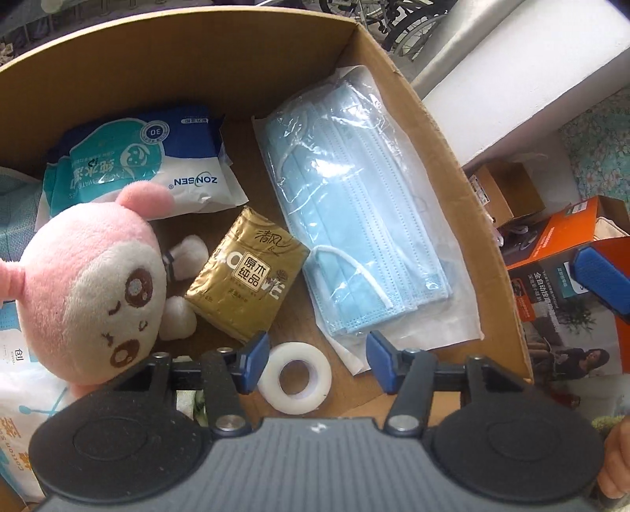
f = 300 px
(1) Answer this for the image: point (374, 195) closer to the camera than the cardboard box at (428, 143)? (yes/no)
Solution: No
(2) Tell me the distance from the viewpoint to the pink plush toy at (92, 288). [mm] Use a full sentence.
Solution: The z-distance from the camera to the pink plush toy at (92, 288) is 88 millimetres.
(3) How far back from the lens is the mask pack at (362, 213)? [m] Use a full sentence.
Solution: The depth of the mask pack at (362, 213) is 0.188 metres.
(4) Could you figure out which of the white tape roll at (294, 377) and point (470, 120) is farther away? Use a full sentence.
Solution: Between the white tape roll at (294, 377) and point (470, 120), the object deeper in the scene is point (470, 120).
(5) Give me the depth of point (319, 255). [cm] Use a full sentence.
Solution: In camera coordinates, point (319, 255) has a depth of 20.0 centimetres.
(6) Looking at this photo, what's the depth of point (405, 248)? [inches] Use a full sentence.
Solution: Point (405, 248) lies at roughly 6.9 inches from the camera.
